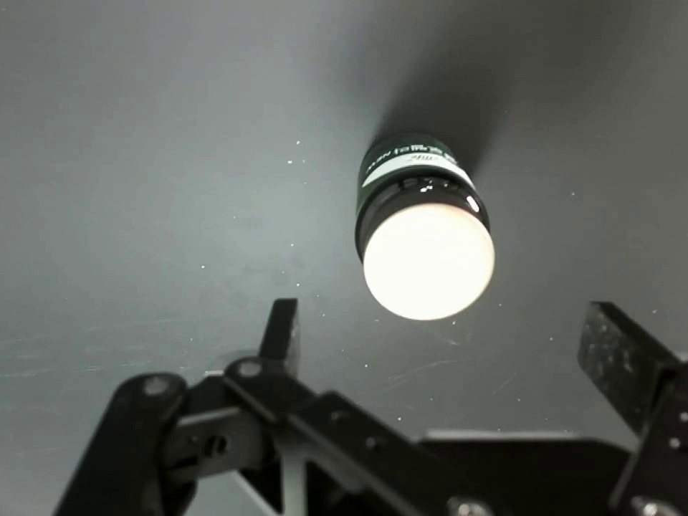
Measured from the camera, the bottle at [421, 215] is 20 cm away.
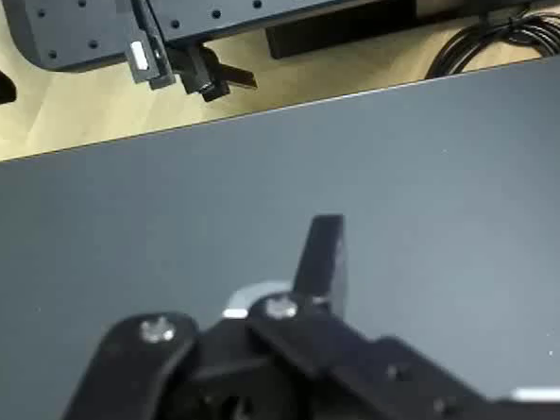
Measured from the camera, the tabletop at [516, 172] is 47 cm away.
